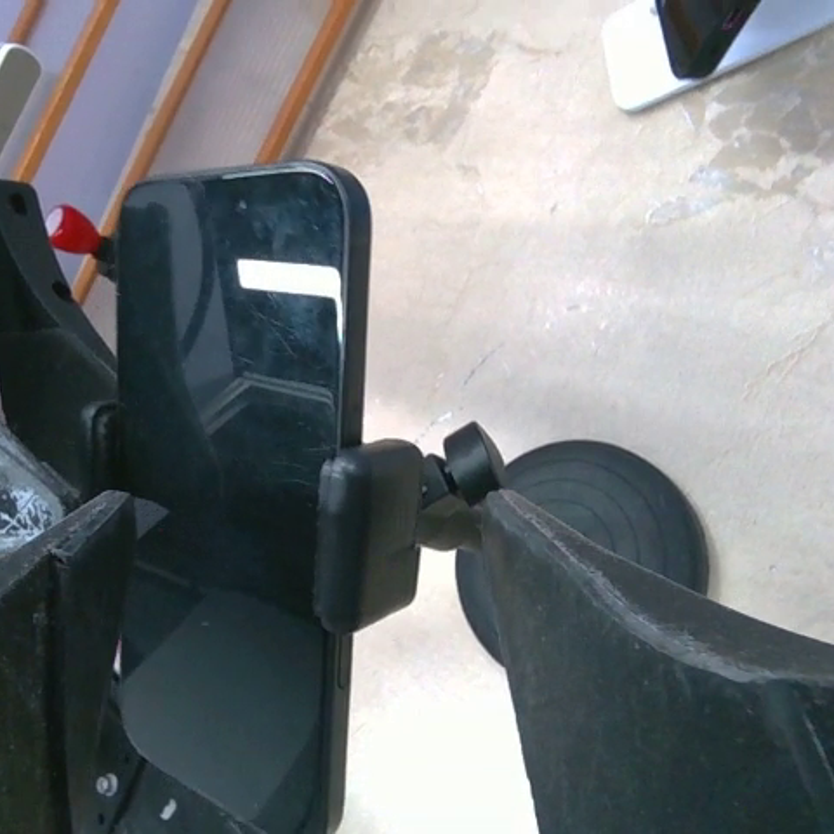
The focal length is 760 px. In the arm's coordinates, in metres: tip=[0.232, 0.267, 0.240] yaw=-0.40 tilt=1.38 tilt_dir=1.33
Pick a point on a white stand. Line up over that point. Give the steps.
White stand: pixel (642, 82)
Where the gripper would land: (308, 506)
Offset right in the picture ~ 0.043 m
Offset up in the picture ~ 0.274 m
Picture right, in the arm's axes = (cos(yaw), sin(yaw)) = (cos(-0.40), sin(-0.40)) = (0.921, -0.389)
Picture up, in the arm's axes = (-sin(yaw), cos(yaw)) = (0.389, 0.921)
Move = offset right * picture right + offset up * picture up = 0.043 * (0.921, -0.389) + 0.274 * (0.389, 0.921) = (0.146, 0.236) m
New position = tip + move = (0.232, 0.267) + (0.146, 0.236) = (0.378, 0.503) m
Length of the move = sqrt(0.146**2 + 0.236**2) = 0.278 m
Lined up to begin with (within 0.02 m)? 0.278 >= 0.02, so no
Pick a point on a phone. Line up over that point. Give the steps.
Phone: pixel (238, 242)
Where the gripper would land: (308, 506)
Offset right in the picture ~ 0.001 m
Offset up in the picture ~ 0.050 m
Picture right, in the arm's axes = (cos(yaw), sin(yaw)) = (cos(-0.40), sin(-0.40)) = (0.921, -0.389)
Picture up, in the arm's axes = (-sin(yaw), cos(yaw)) = (0.389, 0.921)
Move = offset right * picture right + offset up * picture up = 0.001 * (0.921, -0.389) + 0.050 * (0.389, 0.921) = (0.020, 0.046) m
New position = tip + move = (0.232, 0.267) + (0.020, 0.046) = (0.252, 0.313) m
Length of the move = sqrt(0.020**2 + 0.046**2) = 0.050 m
Lined up to begin with (within 0.02 m)? 0.050 >= 0.02, so no
